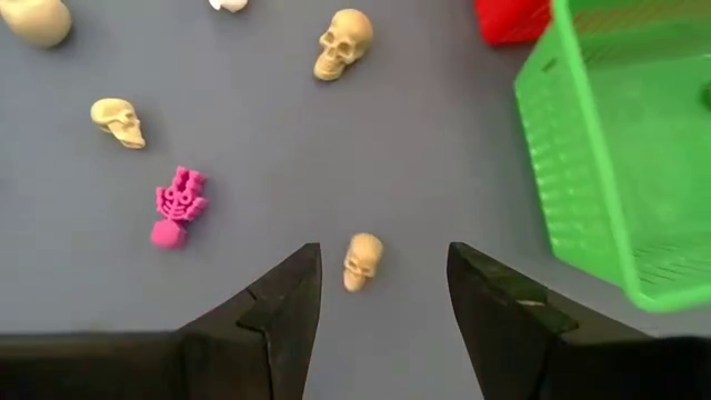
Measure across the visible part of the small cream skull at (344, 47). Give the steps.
Real size ≈ 1.9 cm
Edge pixels: (323, 34), (359, 57)
Size in the image = sqrt((359 - 323)^2 + (57 - 34)^2) = 43 px
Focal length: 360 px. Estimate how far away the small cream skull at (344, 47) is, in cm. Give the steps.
Depth = focal length * real size / size in the image = 360 * 1.9 / 43 = 15.9 cm
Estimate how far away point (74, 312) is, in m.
0.15
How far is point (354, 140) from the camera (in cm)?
17.1
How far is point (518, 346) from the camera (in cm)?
7.2
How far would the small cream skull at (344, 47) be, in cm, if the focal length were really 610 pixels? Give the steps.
Depth = focal length * real size / size in the image = 610 * 1.9 / 43 = 27.0 cm
